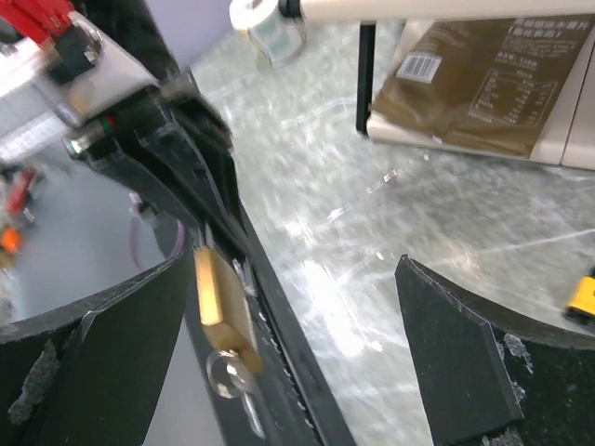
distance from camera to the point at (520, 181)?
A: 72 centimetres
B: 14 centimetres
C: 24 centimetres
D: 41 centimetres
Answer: D
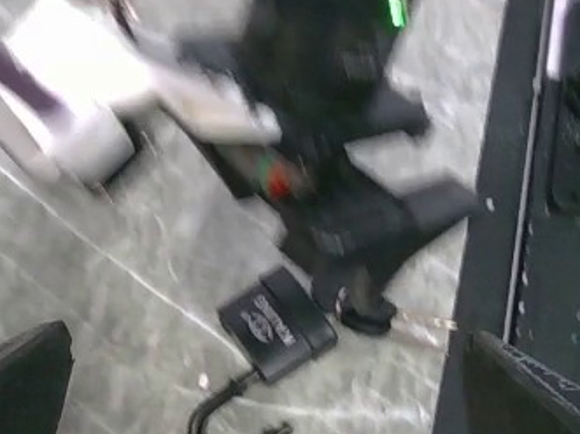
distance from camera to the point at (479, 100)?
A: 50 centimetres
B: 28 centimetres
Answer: A
